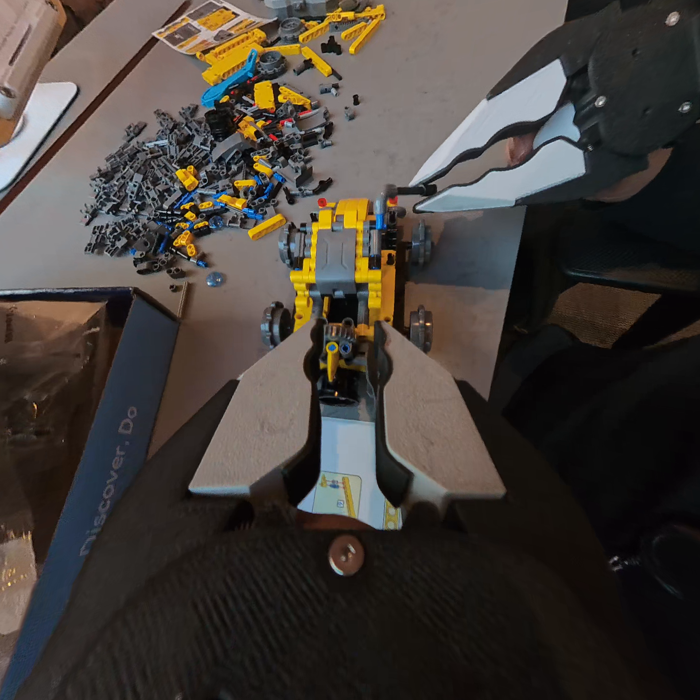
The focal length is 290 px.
Let me know the depth of the dark blue open box at <113, 416>. Answer in cm. A rough figure will do. Number only.
20
Depth check: which is nearer the camera, pixel <24, 15> or the axle at <409, 191>?
axle at <409, 191>
Looking at this photo, what's the depth of pixel <160, 46>? Answer in cm. A rough figure will do. Number only.
46
Pixel <558, 563> further away than pixel <487, 232>?
no
How much farther than pixel <425, 399> is pixel <33, 74> from the camera? Answer in cm. A rough figure will do. Number only.
25
What's the distance between the axle at <409, 191> and the dark blue open box at <113, 416>? Answer in cm. A rough figure will do. Number only.
26
